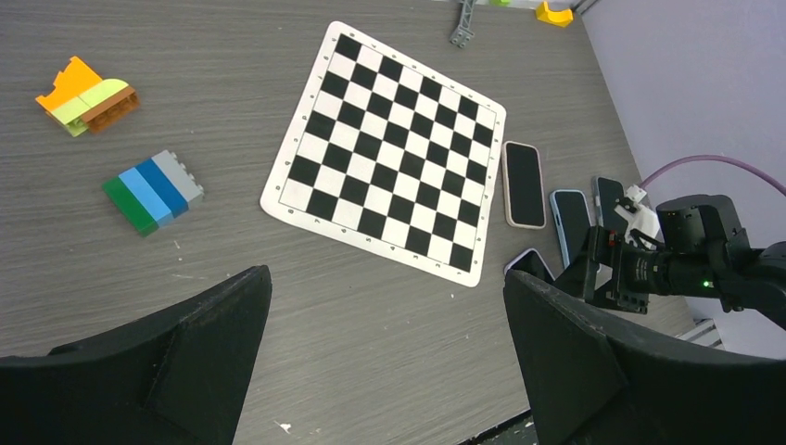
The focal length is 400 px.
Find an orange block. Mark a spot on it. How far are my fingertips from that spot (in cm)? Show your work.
Where the fingertips would meet: at (384, 273), depth ≈ 14.9 cm
Orange block: at (77, 78), depth ≈ 43.7 cm
Forward = object depth - fingertip depth = 43.7 - 14.9 = 28.8 cm
Right of the fingertips ≈ -34.5 cm
Down from the fingertips ≈ -17.9 cm
Straight-line distance = √(forward² + right² + down²) = √(28.8² + (-34.5)² + (-17.9)²) = 48.4 cm
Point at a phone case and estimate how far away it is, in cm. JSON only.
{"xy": [506, 184], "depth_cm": 67.1}
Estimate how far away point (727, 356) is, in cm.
7.0
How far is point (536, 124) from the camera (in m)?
0.74
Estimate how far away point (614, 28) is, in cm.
85.0
